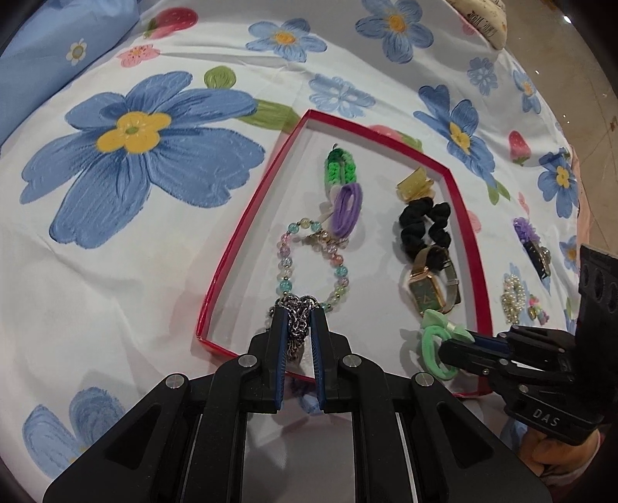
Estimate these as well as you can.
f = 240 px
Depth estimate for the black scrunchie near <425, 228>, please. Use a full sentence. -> The black scrunchie near <425, 228> lies at roughly 210 mm from the camera.
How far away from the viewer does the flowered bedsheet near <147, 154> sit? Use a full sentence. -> The depth of the flowered bedsheet near <147, 154> is 173 mm.
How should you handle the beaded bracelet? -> Grip it gently and lift it slowly so the string of beads doesn't snap or snag.
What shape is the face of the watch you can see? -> The watch face is rectangular.
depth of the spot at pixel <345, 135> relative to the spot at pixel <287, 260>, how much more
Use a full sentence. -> The offset in depth of the spot at pixel <345, 135> relative to the spot at pixel <287, 260> is 112 mm.
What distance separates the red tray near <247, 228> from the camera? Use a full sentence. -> The depth of the red tray near <247, 228> is 160 mm.
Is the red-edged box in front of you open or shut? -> Open
